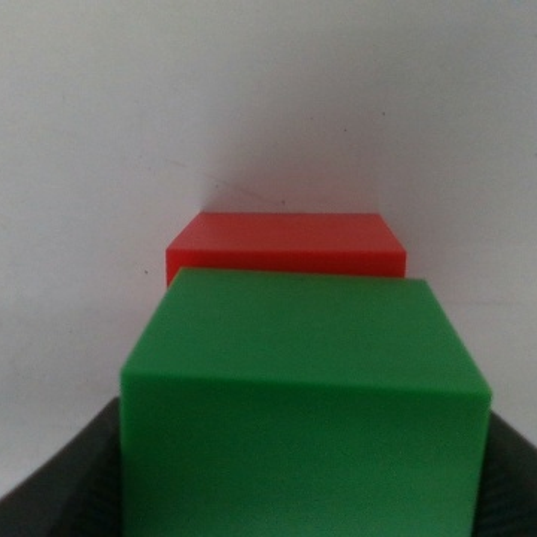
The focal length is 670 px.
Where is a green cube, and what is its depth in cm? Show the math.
Position in the image: (305, 403)
Edge pixels: (120, 400), (490, 400)
Span in pixels = 490 - 120 = 370 px
Actual span ~ 5.4 cm
Distance = focal length * actual span / span in pixels = 670 * 5.4 / 370 = 9.8 cm
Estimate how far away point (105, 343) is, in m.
0.195
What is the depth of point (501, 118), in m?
0.176
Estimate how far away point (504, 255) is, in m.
0.185
